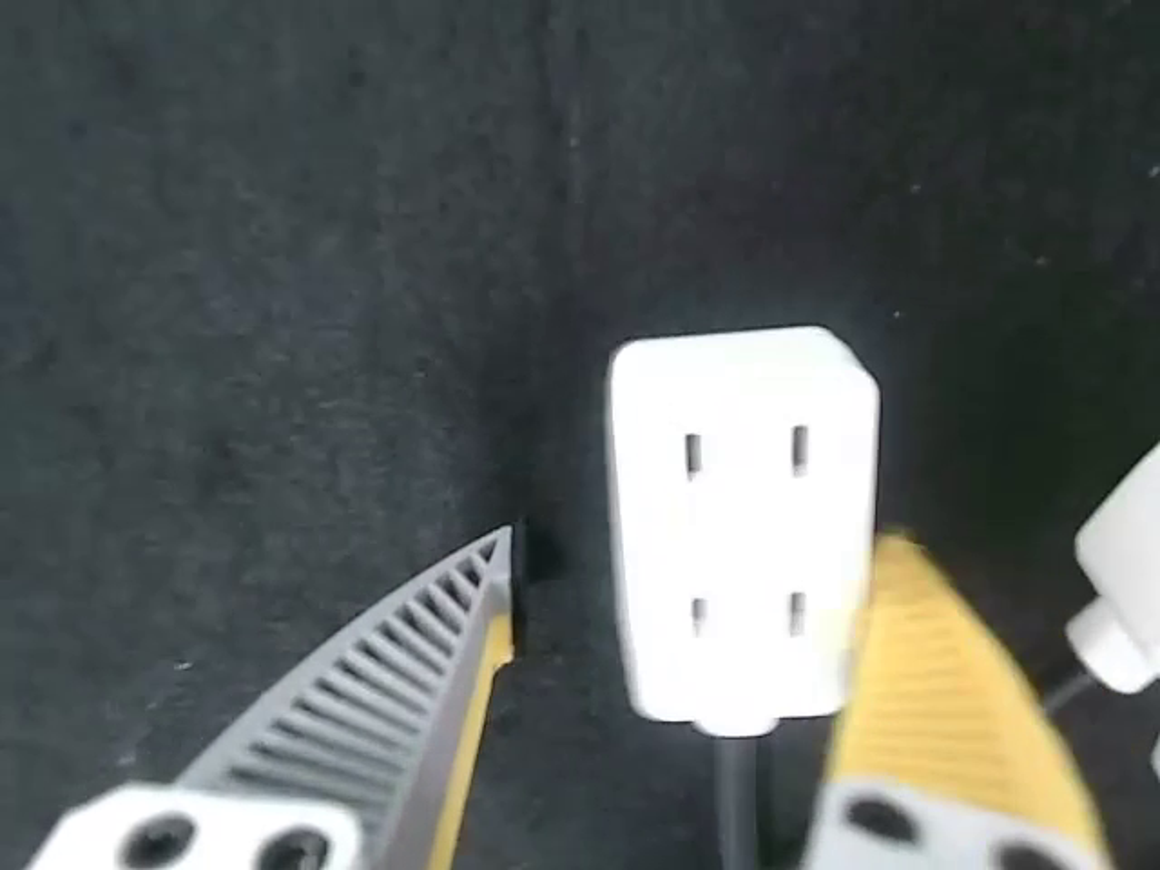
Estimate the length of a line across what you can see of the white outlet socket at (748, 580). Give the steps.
True size: about 5.0 cm
Edges: (739, 333), (755, 733)
Size in the image = sqrt((755 - 739)^2 + (733 - 333)^2) = 400 px
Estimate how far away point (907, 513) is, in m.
0.12
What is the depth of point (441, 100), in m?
0.10
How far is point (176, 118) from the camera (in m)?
0.10
